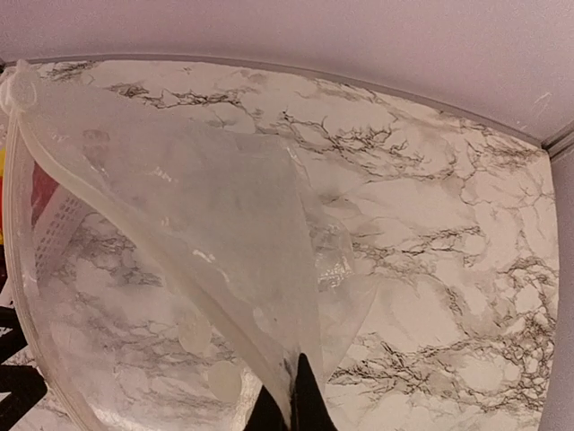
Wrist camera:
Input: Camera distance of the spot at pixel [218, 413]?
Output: 28.5 cm
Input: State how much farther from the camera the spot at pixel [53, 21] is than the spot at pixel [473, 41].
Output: 6.6 cm
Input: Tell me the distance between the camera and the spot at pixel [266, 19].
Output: 36.2 cm
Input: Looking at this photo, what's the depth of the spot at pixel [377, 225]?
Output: 35.3 cm
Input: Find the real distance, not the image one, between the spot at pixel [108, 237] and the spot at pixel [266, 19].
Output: 35.1 cm
